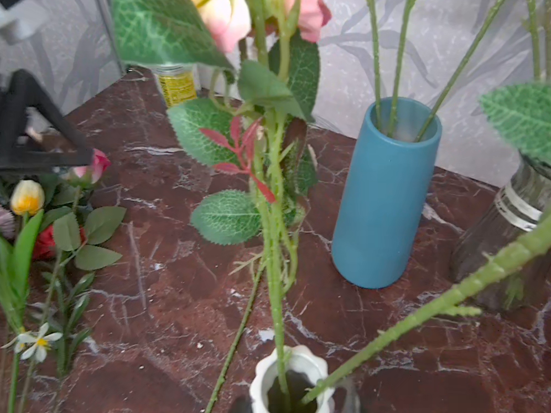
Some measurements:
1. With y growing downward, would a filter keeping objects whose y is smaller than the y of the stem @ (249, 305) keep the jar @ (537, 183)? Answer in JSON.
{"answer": "yes"}
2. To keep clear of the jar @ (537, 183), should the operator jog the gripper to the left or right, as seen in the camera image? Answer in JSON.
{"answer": "left"}
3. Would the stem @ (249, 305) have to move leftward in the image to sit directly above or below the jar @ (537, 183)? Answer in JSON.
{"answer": "no"}
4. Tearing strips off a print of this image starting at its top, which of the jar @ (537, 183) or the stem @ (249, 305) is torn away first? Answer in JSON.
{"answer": "the jar"}
